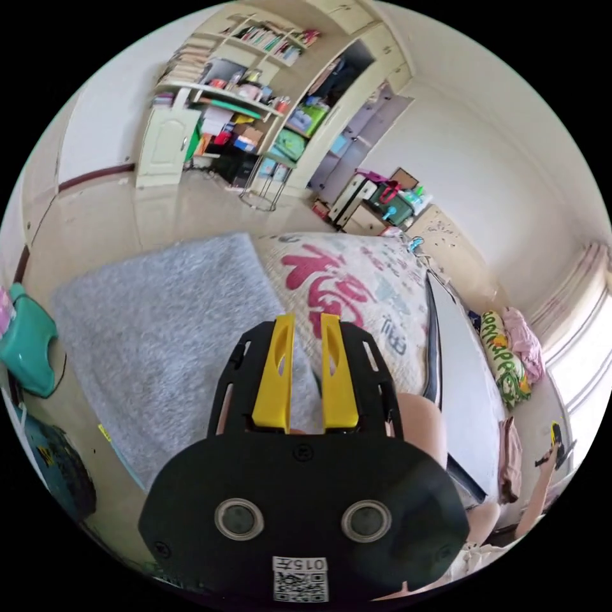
From the camera's viewpoint, the farther of the point at (x=378, y=203) and the point at (x=330, y=204) is the point at (x=330, y=204).
The distance from the point at (x=361, y=202) to the point at (x=378, y=203) is thirty-six centimetres.
The distance of the point at (x=440, y=250) from the point at (x=400, y=190) is about one hundred thirty-one centimetres.
The actual distance between the point at (x=330, y=204) and the point at (x=335, y=210) is close to forty-eight centimetres.
The distance between the lens and the point at (x=320, y=155) is two hundred sixty-one centimetres.
The camera is separated from the point at (x=400, y=190) by two hundred forty-two centimetres.
The scene depth at the point at (x=361, y=202) is two hundred sixty-two centimetres.
The scene depth at the point at (x=335, y=210) is three hundred two centimetres.
